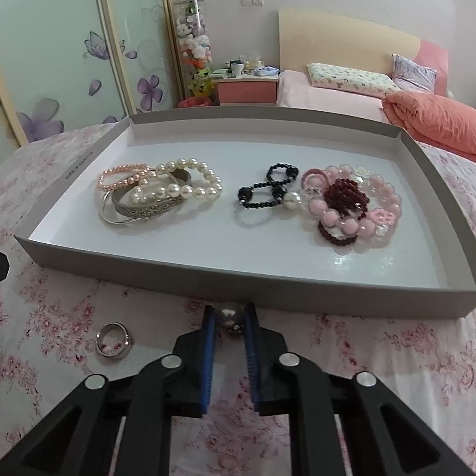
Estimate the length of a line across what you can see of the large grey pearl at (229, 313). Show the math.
Real span ≈ 1.4 cm
Endpoints: (229, 302), (229, 329)
Span in pixels = 329 - 302 = 27 px
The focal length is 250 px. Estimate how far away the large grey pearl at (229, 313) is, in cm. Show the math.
Depth = focal length * real span / span in pixels = 250 * 1.4 / 27 = 13.0 cm
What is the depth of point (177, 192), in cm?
17.4
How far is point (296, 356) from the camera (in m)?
0.077
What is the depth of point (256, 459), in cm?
8.2
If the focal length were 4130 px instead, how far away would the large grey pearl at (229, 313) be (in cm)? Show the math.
Depth = focal length * real span / span in pixels = 4130 * 1.4 / 27 = 214.1 cm
